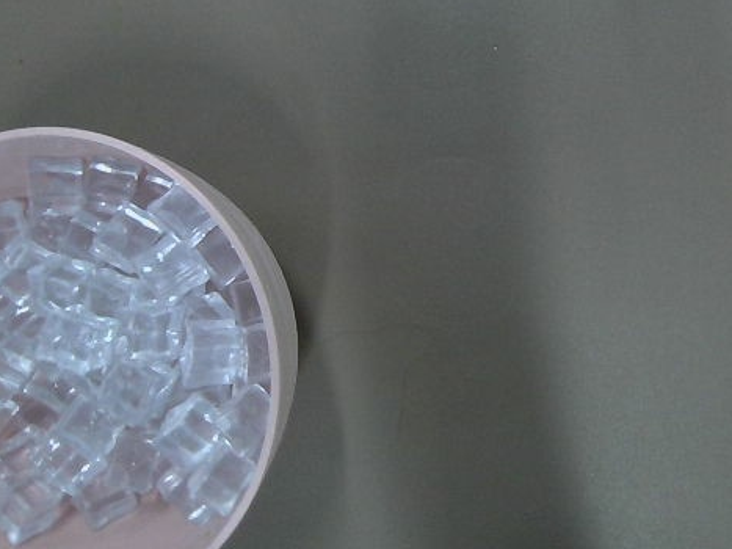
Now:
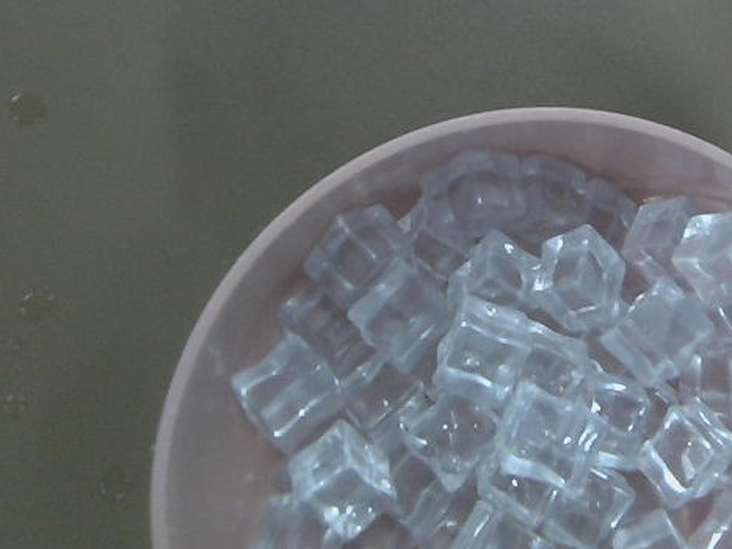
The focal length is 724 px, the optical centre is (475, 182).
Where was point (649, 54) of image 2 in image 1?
[247, 72]
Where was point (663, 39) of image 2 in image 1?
[256, 60]
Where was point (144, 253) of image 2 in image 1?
out of view
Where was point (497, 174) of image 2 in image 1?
[60, 173]
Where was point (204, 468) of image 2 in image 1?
out of view
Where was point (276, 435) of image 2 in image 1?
out of view
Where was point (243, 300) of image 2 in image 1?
out of view
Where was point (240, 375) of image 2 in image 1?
out of view
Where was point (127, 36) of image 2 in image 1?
out of view
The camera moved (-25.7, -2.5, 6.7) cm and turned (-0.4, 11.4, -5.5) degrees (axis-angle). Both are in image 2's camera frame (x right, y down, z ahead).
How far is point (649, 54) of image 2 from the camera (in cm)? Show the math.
Same point in image 1: (247, 72)
Lens distortion: small
Corrected for the turn = (247, 72) rotated by (0.4, -11.4, 5.5) degrees = (89, 26)
Shift in x = 89 - 649 = -560 px
Pixels from centre = 89 - 475 = -386 px
Depth = (focal length × move right - pixels from centre × move ahead) / shift = (724 × (-25.7) - (-386) × 6.7) / (-560) = (-18606.8 - (-2586.2)) / (-560) = -16020.6 / (-560) = 28.6 cm
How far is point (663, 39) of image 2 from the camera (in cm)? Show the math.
Same point in image 1: (256, 60)
Lens distortion: small
Corrected for the turn = (256, 60) rotated by (0.4, -11.4, 5.5) degrees = (101, 15)
Shift in x = 101 - 663 = -562 px
Pixels from centre = 101 - 475 = -374 px
Depth = (focal length × move right - pixels from centre × move ahead) / shift = (724 × (-25.7) - (-374) × 6.7) / (-562) = (-18606.8 - (-2505.8)) / (-562) = -16101 / (-562) = 28.6 cm
